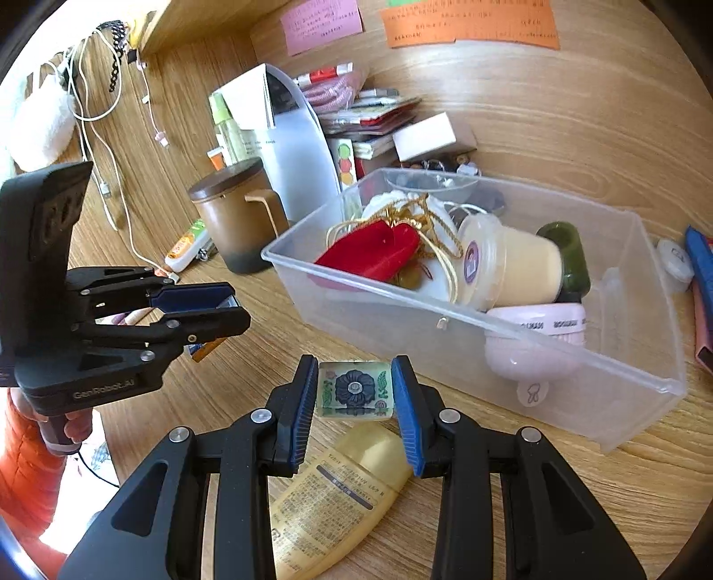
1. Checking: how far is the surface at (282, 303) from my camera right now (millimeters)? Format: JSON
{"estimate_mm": 255}
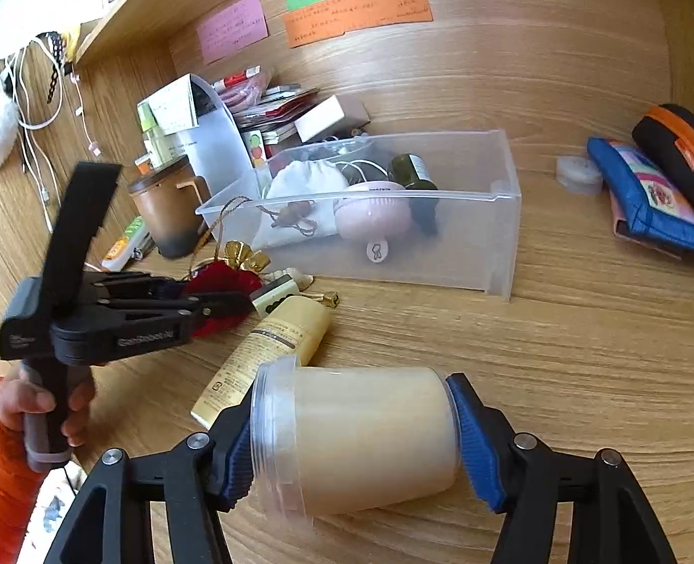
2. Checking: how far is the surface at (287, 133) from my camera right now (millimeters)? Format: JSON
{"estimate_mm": 375}
